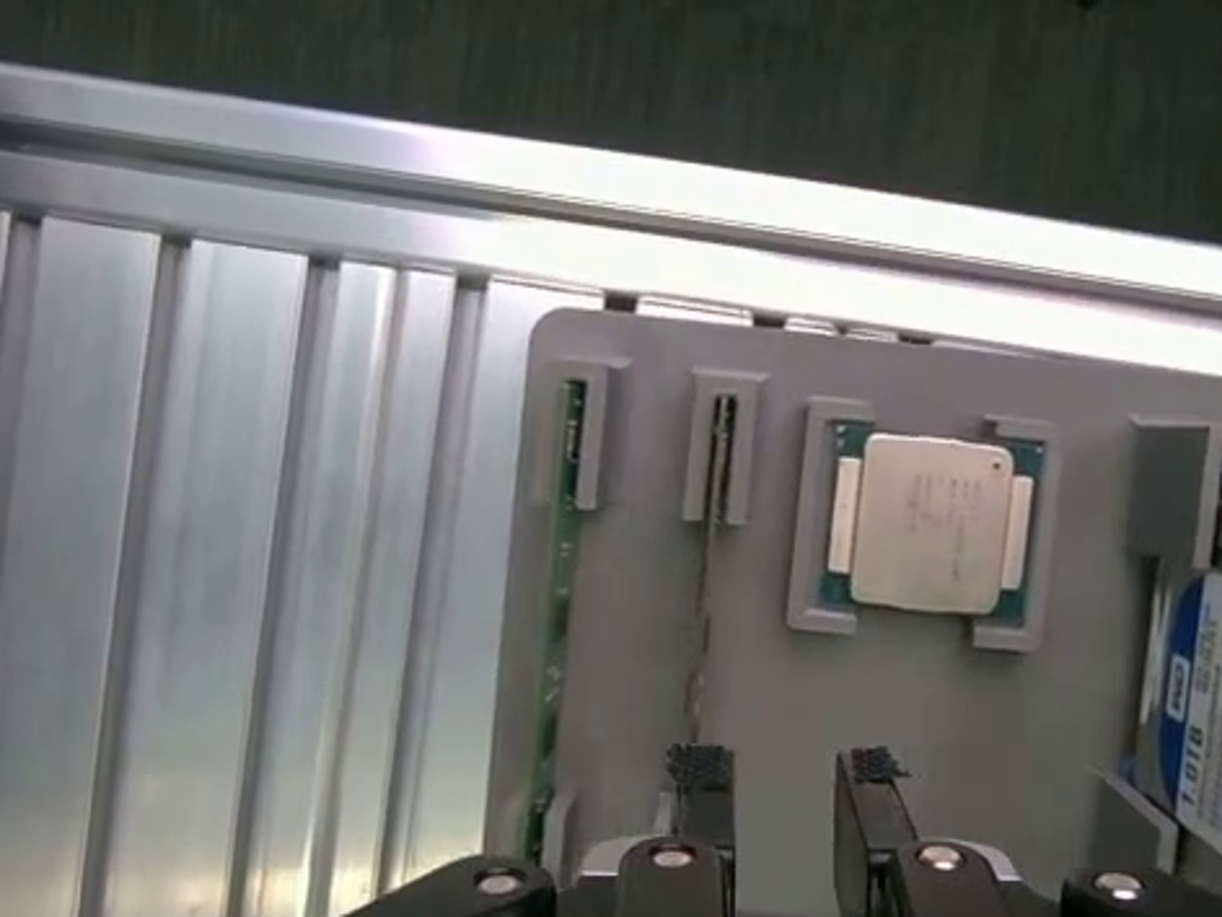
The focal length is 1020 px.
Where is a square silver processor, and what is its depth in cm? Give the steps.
Position in the image: (930, 545)
Edge pixels: (922, 609), (941, 439)
Span in the image = sqrt((941 - 922)^2 + (609 - 439)^2) = 171 px
Physical span: about 4.2 cm
Distance = focal length * physical span / span in the image = 1020 * 4.2 / 171 = 25.1 cm
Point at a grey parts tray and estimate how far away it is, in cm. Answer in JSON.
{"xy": [1005, 713], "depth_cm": 26.9}
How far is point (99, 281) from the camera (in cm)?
26.8
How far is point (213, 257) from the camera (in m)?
0.27
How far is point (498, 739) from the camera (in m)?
0.27
